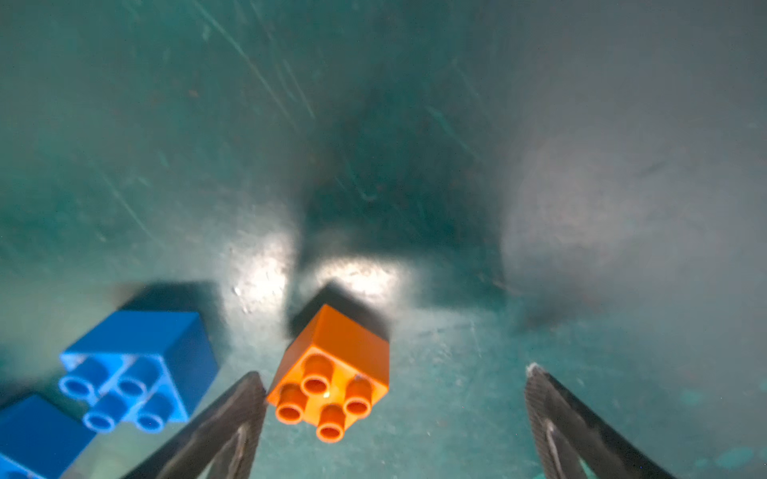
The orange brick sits 8.5 cm from the camera.
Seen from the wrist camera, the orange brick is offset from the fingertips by 1.8 cm to the left.
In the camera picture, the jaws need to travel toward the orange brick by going up.
